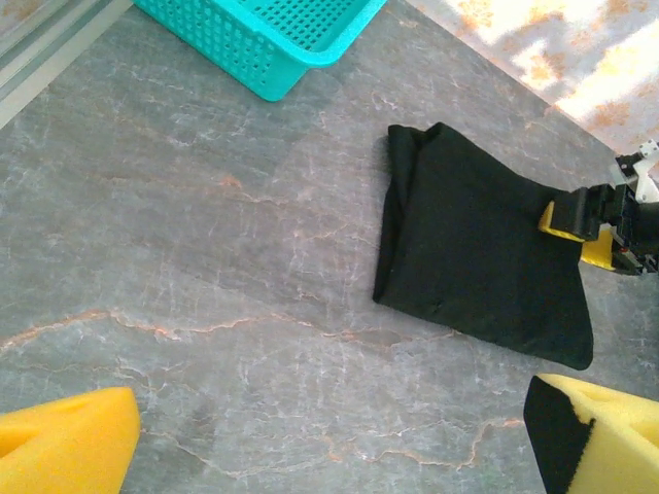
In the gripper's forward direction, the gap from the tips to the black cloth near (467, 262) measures 0.305 metres.
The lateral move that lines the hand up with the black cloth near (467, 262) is 0.143 metres right.
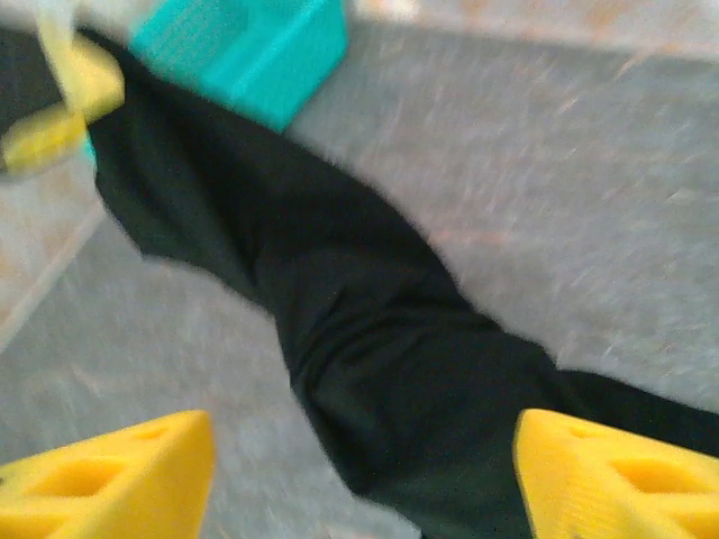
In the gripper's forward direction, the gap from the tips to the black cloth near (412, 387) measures 0.115 metres.
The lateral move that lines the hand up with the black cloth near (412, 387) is 0.026 metres right.
